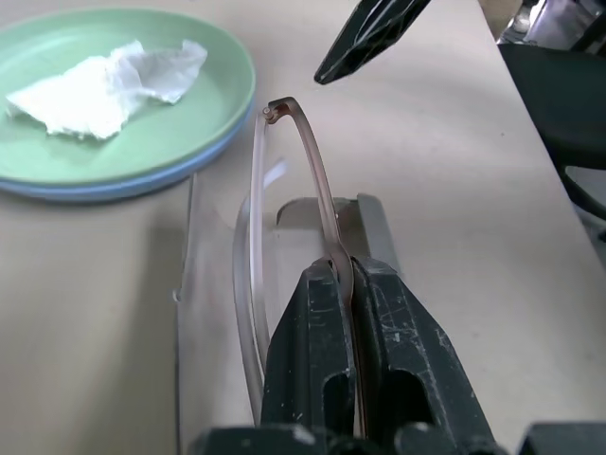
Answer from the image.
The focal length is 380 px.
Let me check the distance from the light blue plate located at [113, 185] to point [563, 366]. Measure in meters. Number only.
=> 0.243
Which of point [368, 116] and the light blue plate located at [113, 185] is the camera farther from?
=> point [368, 116]
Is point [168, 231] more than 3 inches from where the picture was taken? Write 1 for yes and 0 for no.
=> 1
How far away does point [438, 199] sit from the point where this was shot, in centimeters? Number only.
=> 23.4
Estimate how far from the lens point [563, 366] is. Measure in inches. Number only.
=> 7.0
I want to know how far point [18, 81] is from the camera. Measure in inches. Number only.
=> 9.6
